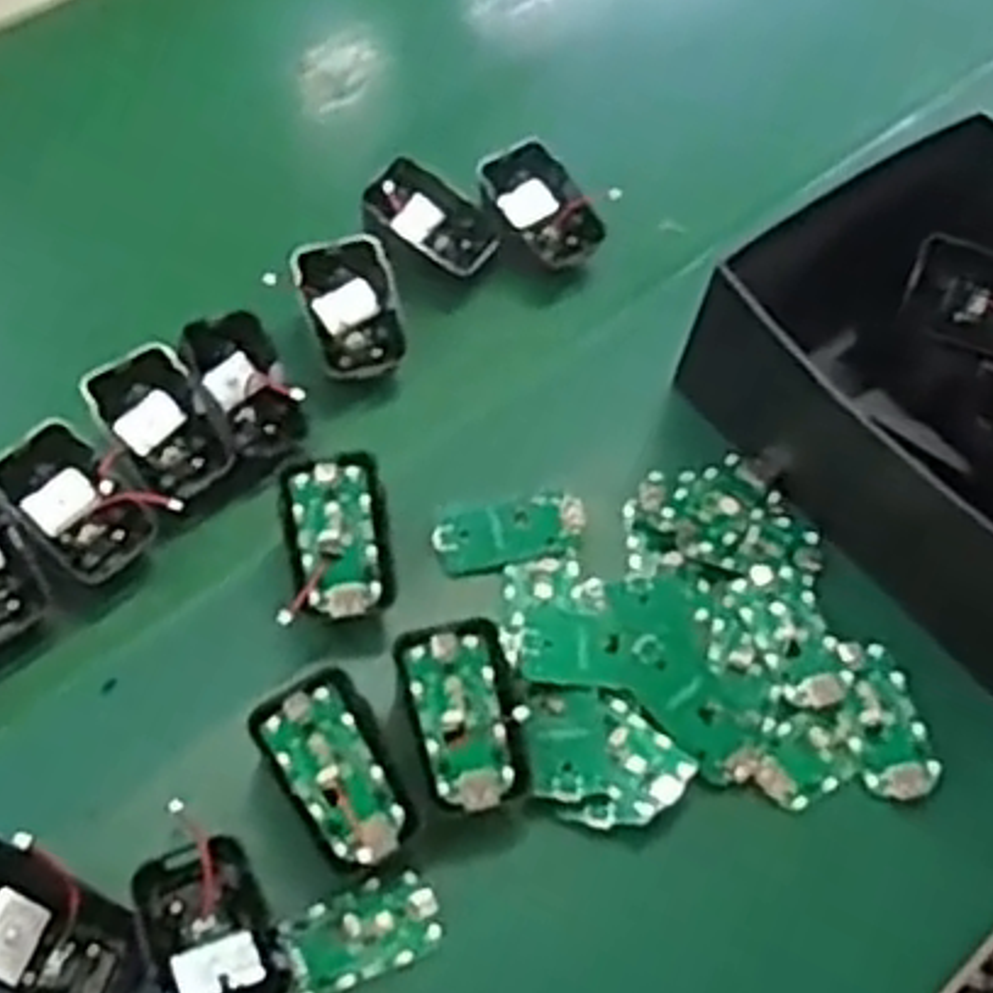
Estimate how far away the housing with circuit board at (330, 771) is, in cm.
50.4
